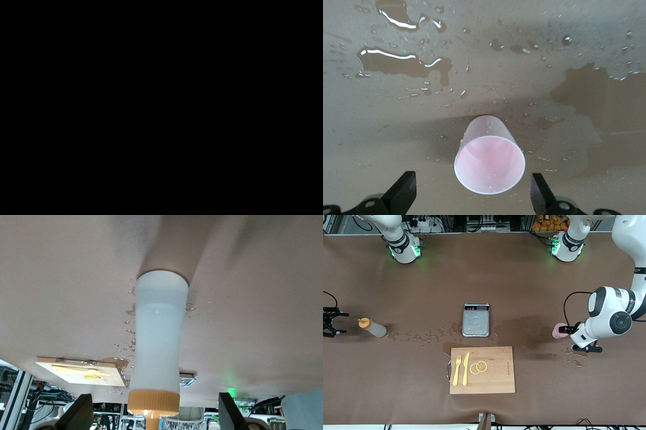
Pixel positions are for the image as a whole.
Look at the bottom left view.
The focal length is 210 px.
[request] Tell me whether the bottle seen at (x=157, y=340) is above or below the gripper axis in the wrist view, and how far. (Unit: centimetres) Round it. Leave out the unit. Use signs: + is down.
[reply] -3
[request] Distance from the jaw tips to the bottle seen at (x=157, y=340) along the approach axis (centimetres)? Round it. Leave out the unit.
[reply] 7
